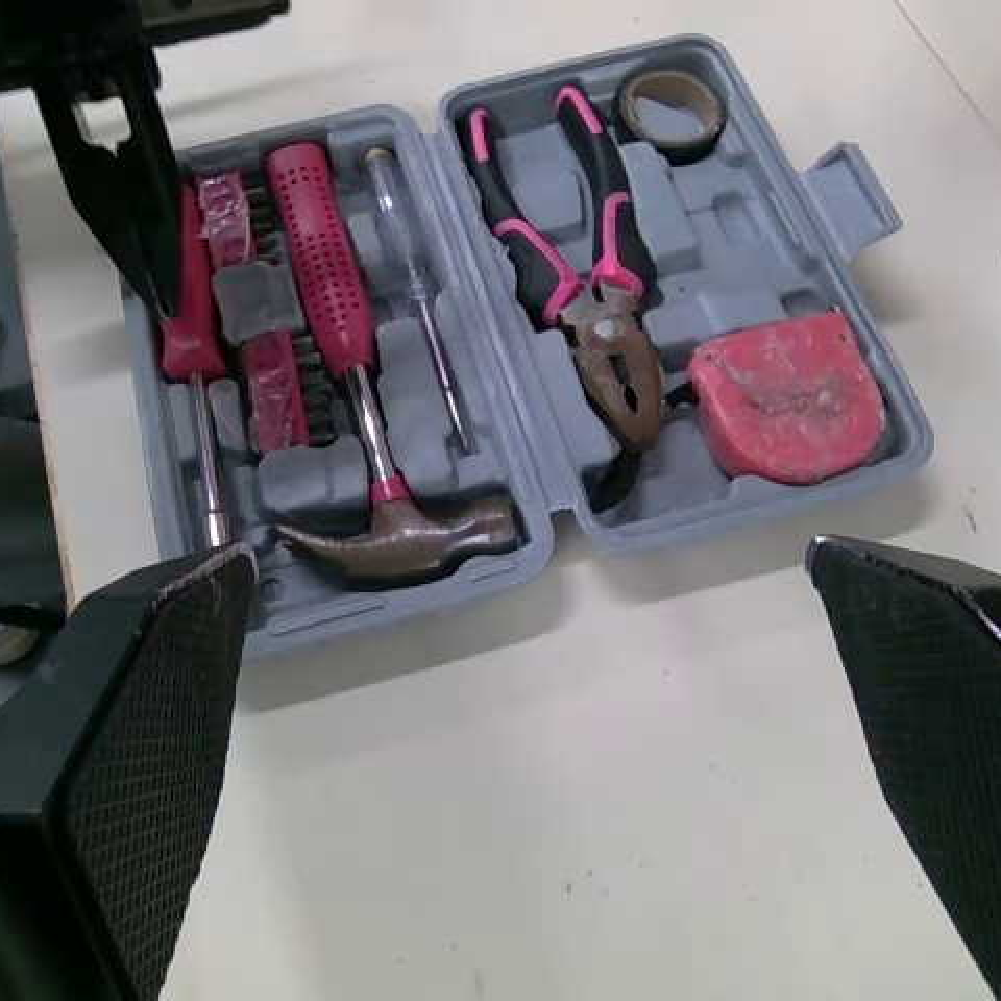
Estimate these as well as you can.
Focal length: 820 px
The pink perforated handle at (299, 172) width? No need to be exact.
21 millimetres
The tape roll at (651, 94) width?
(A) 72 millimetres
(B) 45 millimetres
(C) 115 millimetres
B
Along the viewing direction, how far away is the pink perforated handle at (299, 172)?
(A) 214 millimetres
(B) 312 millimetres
B
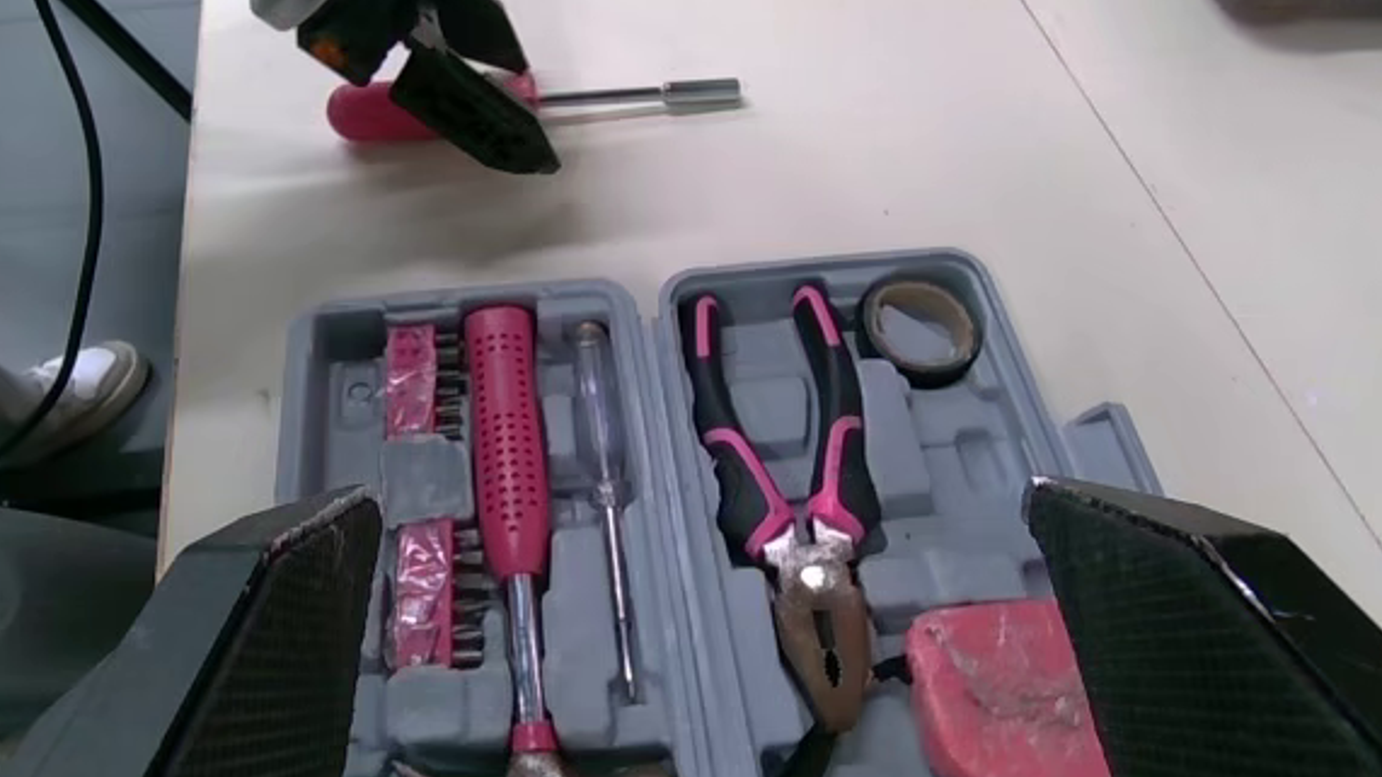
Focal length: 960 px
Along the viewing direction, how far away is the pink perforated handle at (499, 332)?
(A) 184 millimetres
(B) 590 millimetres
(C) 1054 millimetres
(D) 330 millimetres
D
